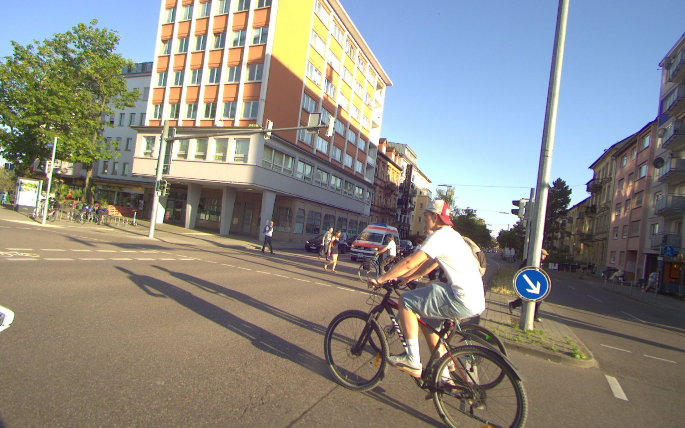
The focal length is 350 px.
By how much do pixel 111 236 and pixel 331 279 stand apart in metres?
12.5

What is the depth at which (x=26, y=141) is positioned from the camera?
30.1 meters

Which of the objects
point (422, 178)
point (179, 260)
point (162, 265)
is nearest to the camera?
point (162, 265)

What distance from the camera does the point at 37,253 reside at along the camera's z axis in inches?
345

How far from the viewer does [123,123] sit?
43.2 meters

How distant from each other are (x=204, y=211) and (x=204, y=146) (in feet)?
32.6

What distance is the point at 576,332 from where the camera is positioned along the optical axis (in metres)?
8.09

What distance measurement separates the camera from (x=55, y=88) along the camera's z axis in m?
24.0

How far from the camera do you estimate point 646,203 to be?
33.7 metres

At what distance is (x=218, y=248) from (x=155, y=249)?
5531 mm

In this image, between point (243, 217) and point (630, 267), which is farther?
point (630, 267)

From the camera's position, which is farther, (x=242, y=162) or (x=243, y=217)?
(x=243, y=217)

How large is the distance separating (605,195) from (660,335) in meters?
47.8

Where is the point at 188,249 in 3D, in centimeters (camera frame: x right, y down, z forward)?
(-682, 108, 1540)

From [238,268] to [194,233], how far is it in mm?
19701

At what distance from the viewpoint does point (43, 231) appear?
15041mm

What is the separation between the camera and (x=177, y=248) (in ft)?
50.0

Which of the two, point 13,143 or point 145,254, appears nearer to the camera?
point 145,254

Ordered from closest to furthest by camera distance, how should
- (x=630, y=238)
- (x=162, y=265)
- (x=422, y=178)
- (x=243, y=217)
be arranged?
1. (x=162, y=265)
2. (x=243, y=217)
3. (x=630, y=238)
4. (x=422, y=178)

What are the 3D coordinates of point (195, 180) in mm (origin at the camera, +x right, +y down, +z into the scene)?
(-11944, -3341, 28345)

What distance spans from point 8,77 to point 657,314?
45.7 meters

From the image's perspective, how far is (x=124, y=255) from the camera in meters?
10.6

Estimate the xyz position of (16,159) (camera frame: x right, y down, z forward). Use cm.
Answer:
(-2888, -543, 3104)
